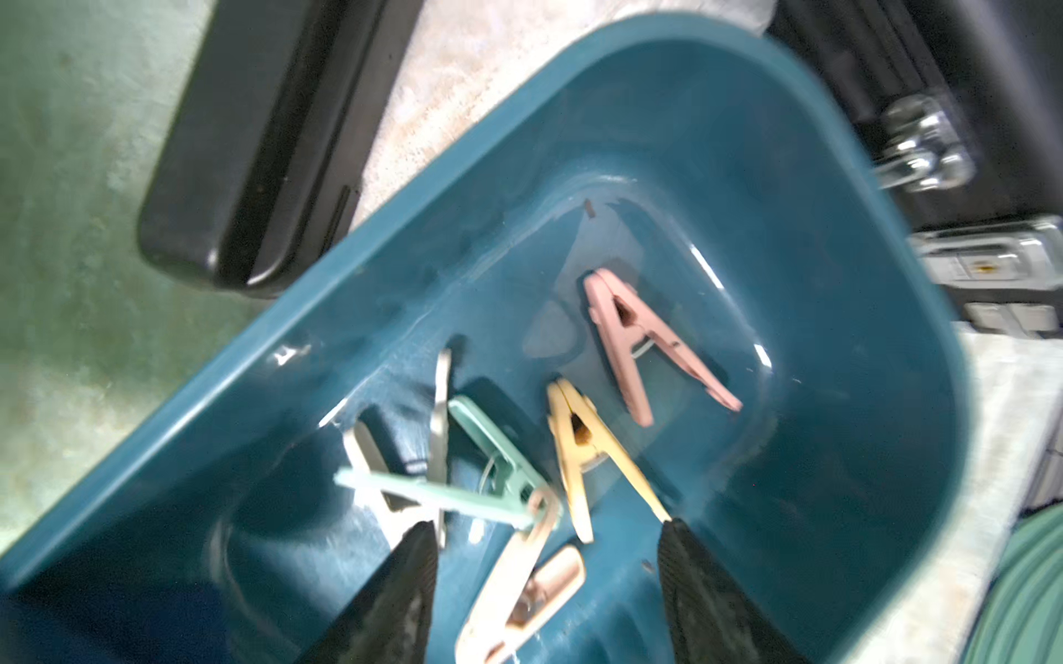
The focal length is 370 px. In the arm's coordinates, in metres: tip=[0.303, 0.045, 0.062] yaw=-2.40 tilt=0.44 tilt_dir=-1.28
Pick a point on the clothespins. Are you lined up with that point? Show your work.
Clothespins: pixel (581, 455)
Going straight down, the gripper lands at: (520, 466)
Gap right in the picture ~ 0.024 m
Gap up in the picture ~ 0.001 m
Picture right, in the arm's axes = (cos(yaw), sin(yaw)) = (cos(-2.40), sin(-2.40)) = (-0.737, -0.675)
Picture up, in the arm's axes = (-sin(yaw), cos(yaw)) = (0.675, -0.737)
Move = gap right * picture right + gap up * picture up = 0.024 * (-0.737, -0.675) + 0.001 * (0.675, -0.737) = (-0.017, -0.017) m
Target = tip + move = (0.303, 0.045) + (-0.017, -0.017) = (0.286, 0.028) m
Length of the move = sqrt((-0.017)**2 + (-0.017)**2) = 0.024 m
Lined up (within 0.02 m)? 0.024 >= 0.02, so no
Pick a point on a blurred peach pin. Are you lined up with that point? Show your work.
Blurred peach pin: pixel (524, 586)
Going straight down, the gripper lands at: (520, 466)
Gap right in the picture ~ 0.003 m
Gap up in the picture ~ -0.050 m
Picture right, in the arm's axes = (cos(yaw), sin(yaw)) = (cos(-2.40), sin(-2.40)) = (-0.737, -0.675)
Picture up, in the arm's axes = (-sin(yaw), cos(yaw)) = (0.675, -0.737)
Move = gap right * picture right + gap up * picture up = 0.003 * (-0.737, -0.675) + (-0.050) * (0.675, -0.737) = (-0.036, 0.035) m
Target = tip + move = (0.303, 0.045) + (-0.036, 0.035) = (0.267, 0.080) m
Length of the move = sqrt((-0.036)**2 + 0.035**2) = 0.050 m
Lined up (within 0.02 m)? 0.050 >= 0.02, so no
